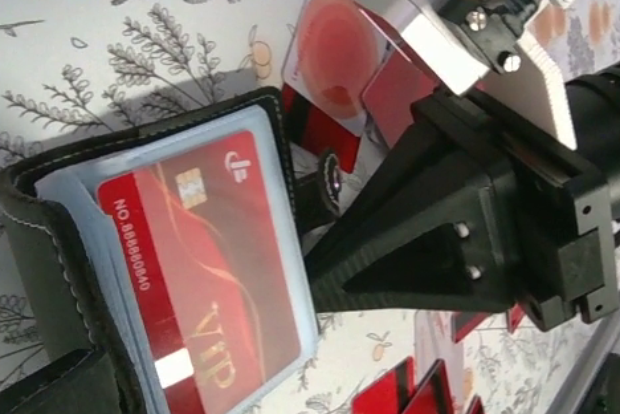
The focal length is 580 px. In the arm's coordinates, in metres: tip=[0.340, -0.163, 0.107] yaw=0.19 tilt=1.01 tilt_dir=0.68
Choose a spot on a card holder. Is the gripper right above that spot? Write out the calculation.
Card holder: pixel (60, 295)
Spot straight below the gripper: (67, 301)
Error right in the picture ≈ -0.017 m
Error up in the picture ≈ 0.008 m
Picture right, in the arm's axes = (cos(yaw), sin(yaw)) = (cos(0.19), sin(0.19)) = (0.982, 0.189)
Picture up, in the arm's axes = (-sin(yaw), cos(yaw)) = (-0.189, 0.982)
Move = error right * picture right + error up * picture up = -0.017 * (0.982, 0.189) + 0.008 * (-0.189, 0.982) = (-0.018, 0.005) m
Goal = tip + move = (0.340, -0.163) + (-0.018, 0.005) = (0.322, -0.158) m
Distance to move = sqrt((-0.018)^2 + 0.005^2) = 0.019 m
Lined up (within 0.02 m)? 0.019 < 0.02, so yes
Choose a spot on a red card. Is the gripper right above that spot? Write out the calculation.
Red card: pixel (184, 206)
Spot straight below the gripper: (67, 301)
Error right in the picture ≈ 0.025 m
Error up in the picture ≈ 0.025 m
Picture right, in the arm's axes = (cos(yaw), sin(yaw)) = (cos(0.19), sin(0.19)) = (0.982, 0.189)
Picture up, in the arm's axes = (-sin(yaw), cos(yaw)) = (-0.189, 0.982)
Move = error right * picture right + error up * picture up = 0.025 * (0.982, 0.189) + 0.025 * (-0.189, 0.982) = (0.020, 0.029) m
Goal = tip + move = (0.340, -0.163) + (0.020, 0.029) = (0.360, -0.134) m
Distance to move = sqrt(0.020^2 + 0.029^2) = 0.035 m
Lined up (within 0.02 m)? 0.035 >= 0.02, so no
